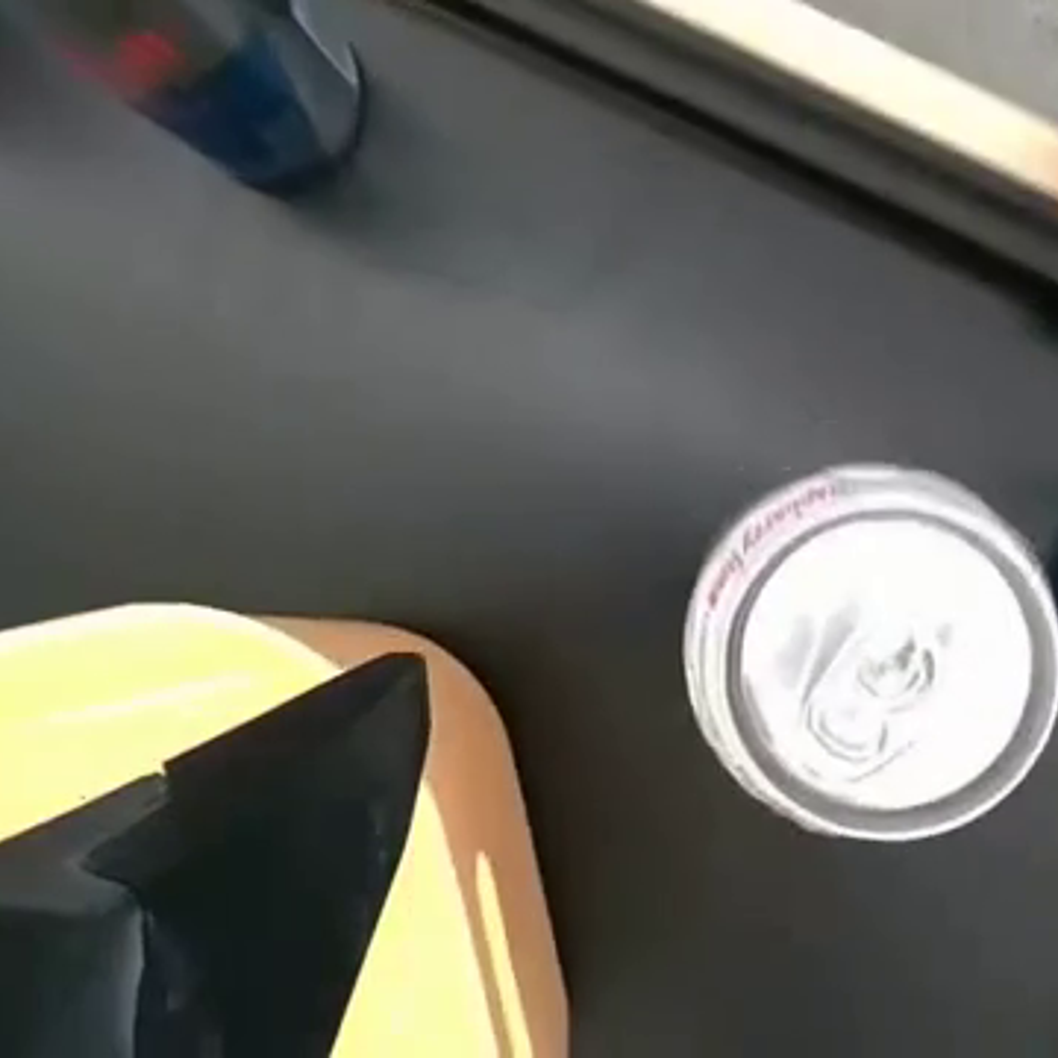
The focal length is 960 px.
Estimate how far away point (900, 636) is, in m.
0.15
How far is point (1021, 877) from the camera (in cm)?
27.3
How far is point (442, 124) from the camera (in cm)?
27.9
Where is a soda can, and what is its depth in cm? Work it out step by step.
Location: (874, 656)
Edge pixels: (874, 465), (874, 839)
Size in pixels = 839 − 465 = 374 px
True size ≈ 6.0 cm
Distance = focal length × true size ÷ size in pixels = 960 × 6.0 ÷ 374 = 15.4 cm
